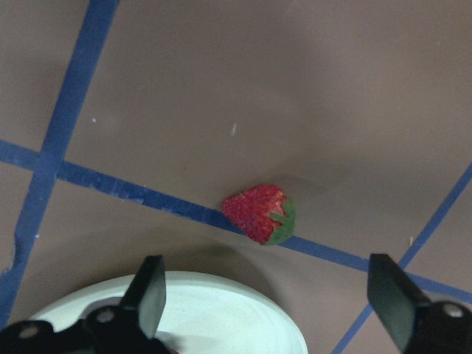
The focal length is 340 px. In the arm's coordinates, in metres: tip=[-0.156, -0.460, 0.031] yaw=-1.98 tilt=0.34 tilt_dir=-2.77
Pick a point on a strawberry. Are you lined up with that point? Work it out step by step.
Strawberry: at (259, 214)
Spot straight below the gripper: (258, 242)
Error right in the image ≈ 0.001 m
Error up in the image ≈ 0.015 m
Image right, in the arm's axes = (cos(yaw), sin(yaw)) = (cos(-1.98), sin(-1.98)) = (-0.398, -0.917)
Image up, in the arm's axes = (-sin(yaw), cos(yaw)) = (0.917, -0.398)
Move = error right * image right + error up * image up = 0.001 * (-0.398, -0.917) + 0.015 * (0.917, -0.398) = (0.013, -0.007) m
New position = tip + move = (-0.156, -0.460) + (0.013, -0.007) = (-0.143, -0.467) m
Length of the move = sqrt(0.013^2 + (-0.007)^2) = 0.015 m
Lined up (within 0.02 m)? 0.015 < 0.02, so yes
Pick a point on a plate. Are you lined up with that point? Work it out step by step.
Plate: at (214, 313)
Spot straight below the gripper: (258, 242)
Error right in the image ≈ -0.024 m
Error up in the image ≈ -0.061 m
Image right, in the arm's axes = (cos(yaw), sin(yaw)) = (cos(-1.98), sin(-1.98)) = (-0.398, -0.917)
Image up, in the arm's axes = (-sin(yaw), cos(yaw)) = (0.917, -0.398)
Move = error right * image right + error up * image up = -0.024 * (-0.398, -0.917) + (-0.061) * (0.917, -0.398) = (-0.046, 0.046) m
New position = tip + move = (-0.156, -0.460) + (-0.046, 0.046) = (-0.202, -0.414) m
Length of the move = sqrt((-0.046)^2 + 0.046^2) = 0.065 m
Lined up (within 0.02 m)? 0.065 >= 0.02, so no
